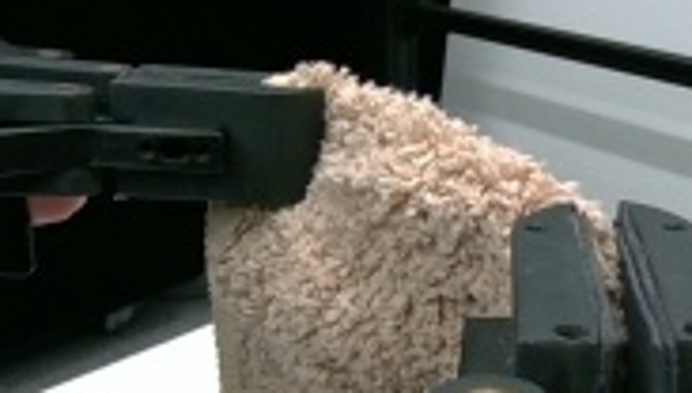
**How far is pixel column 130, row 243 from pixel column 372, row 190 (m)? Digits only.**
1.73

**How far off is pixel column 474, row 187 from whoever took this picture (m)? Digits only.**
0.15

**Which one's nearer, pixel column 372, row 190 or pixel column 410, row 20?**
pixel column 372, row 190

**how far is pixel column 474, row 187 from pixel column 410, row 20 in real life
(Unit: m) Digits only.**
1.50

